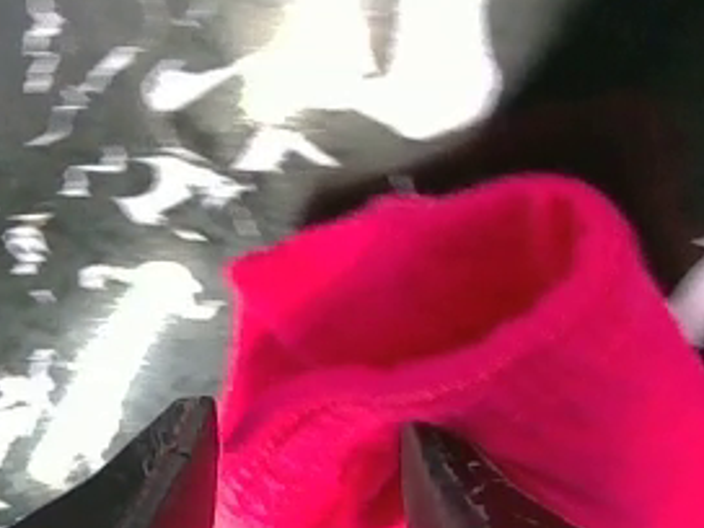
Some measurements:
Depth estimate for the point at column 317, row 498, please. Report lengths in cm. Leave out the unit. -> 14.1
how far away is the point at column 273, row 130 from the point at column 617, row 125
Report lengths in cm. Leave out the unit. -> 4.6
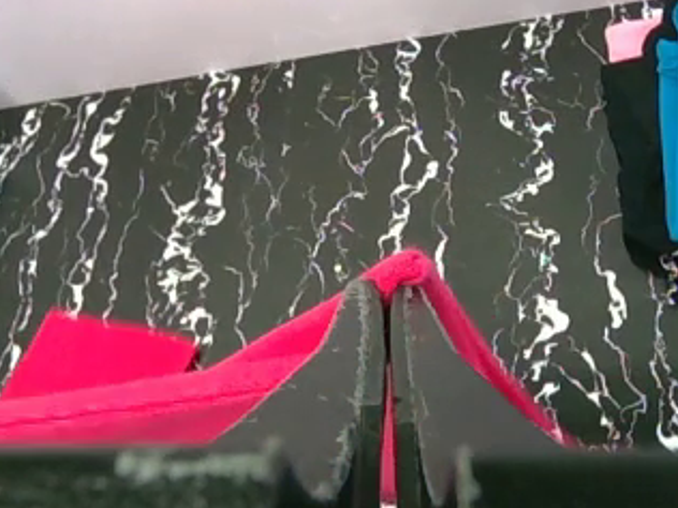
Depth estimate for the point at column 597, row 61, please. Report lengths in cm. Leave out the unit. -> 80.4
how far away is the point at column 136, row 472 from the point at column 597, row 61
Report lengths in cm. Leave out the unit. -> 83.7
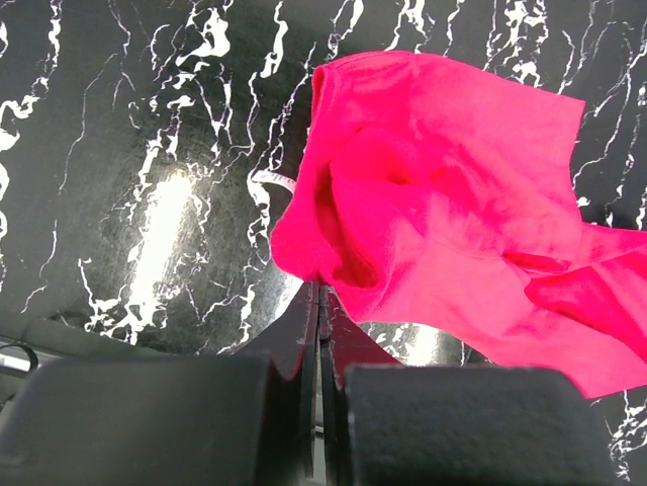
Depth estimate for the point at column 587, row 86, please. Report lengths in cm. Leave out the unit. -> 40.3
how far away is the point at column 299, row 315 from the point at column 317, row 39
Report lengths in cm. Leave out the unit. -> 32.1
